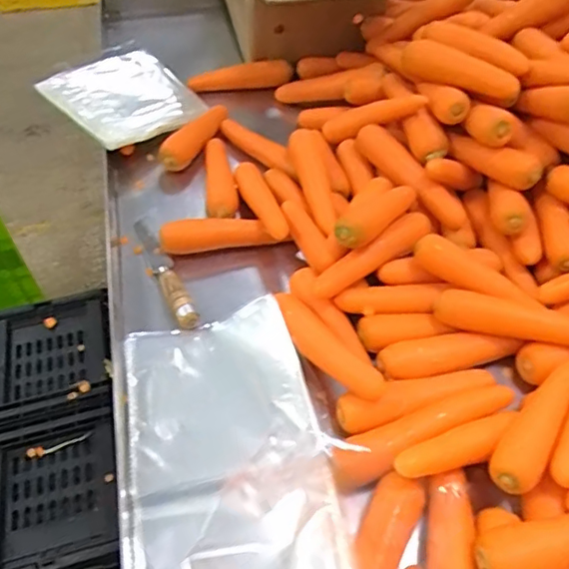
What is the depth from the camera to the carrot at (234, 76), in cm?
99.8
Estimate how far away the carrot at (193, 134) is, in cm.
86.9
